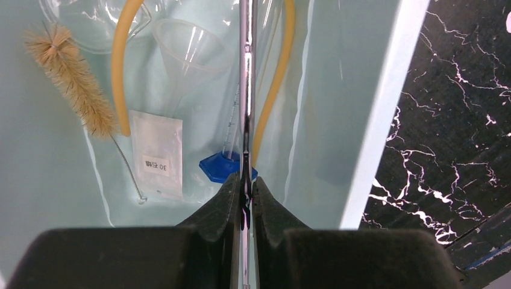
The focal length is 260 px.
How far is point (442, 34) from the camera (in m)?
0.23
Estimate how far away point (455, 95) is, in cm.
26.1
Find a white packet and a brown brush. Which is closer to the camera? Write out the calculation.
White packet: pixel (156, 130), depth ~ 24.9 cm
Brown brush: pixel (53, 50), depth ~ 16.3 cm
Compare the depths: 16.3 < 24.9
Closer: brown brush
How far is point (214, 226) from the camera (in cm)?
7.6
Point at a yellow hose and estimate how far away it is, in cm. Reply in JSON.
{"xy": [286, 35], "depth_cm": 21.7}
